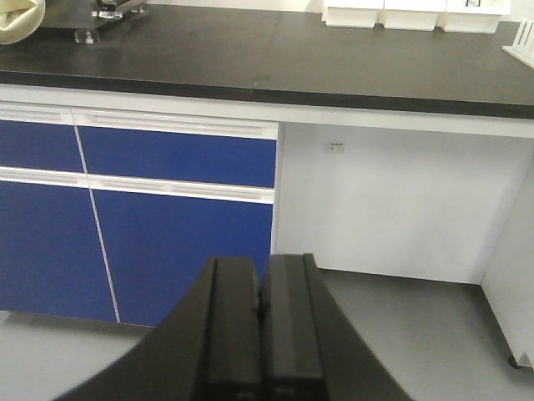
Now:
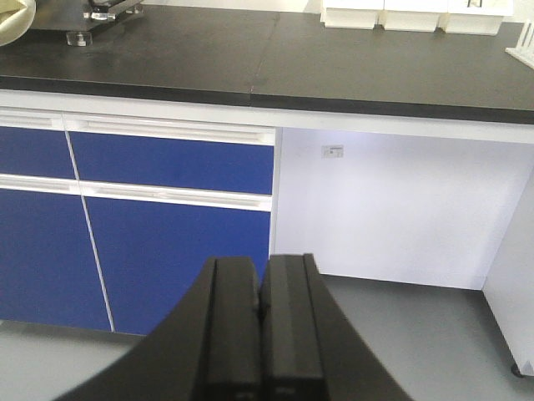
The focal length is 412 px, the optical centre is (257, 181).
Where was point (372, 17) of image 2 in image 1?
[372, 16]
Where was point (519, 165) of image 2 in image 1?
[516, 161]
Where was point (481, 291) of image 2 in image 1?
[480, 286]
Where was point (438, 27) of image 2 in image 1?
[437, 25]
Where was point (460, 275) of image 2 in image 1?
[459, 270]
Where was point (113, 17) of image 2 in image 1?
[120, 15]
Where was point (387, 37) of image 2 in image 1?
[387, 35]
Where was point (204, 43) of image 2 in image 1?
[207, 40]
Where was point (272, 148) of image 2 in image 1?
[274, 142]
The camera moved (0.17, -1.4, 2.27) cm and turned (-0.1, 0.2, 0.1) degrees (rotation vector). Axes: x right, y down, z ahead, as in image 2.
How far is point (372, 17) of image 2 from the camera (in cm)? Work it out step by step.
In image 1: (372, 16)
Lens distortion: small
Corrected for the turn = (372, 16) rotated by (0.1, -0.2, -0.1) degrees = (370, 15)
Shift in x = 370 - 372 = -2 px, too small to triangulate
Depth by eye ≈ 108.9 cm
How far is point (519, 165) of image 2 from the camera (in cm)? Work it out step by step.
In image 1: (516, 161)
Lens distortion: small
Corrected for the turn = (516, 161) rotated by (0.1, -0.2, -0.1) degrees = (514, 160)
Shift in x = 514 - 519 = -5 px, too small to triangulate
Depth by eye ≈ 105.7 cm
